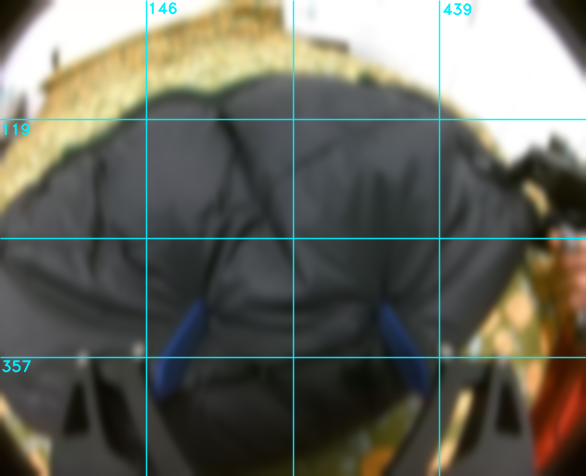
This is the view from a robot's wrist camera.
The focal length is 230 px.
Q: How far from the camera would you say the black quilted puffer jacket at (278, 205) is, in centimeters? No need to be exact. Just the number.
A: 11
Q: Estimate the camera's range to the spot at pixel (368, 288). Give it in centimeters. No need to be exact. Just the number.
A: 10
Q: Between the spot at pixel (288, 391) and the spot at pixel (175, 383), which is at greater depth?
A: spot at pixel (288, 391)
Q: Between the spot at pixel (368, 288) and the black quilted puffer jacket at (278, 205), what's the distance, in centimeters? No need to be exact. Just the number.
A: 6
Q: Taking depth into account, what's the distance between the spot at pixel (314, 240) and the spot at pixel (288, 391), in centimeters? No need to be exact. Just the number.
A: 7
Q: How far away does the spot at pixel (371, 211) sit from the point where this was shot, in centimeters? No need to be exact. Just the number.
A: 10
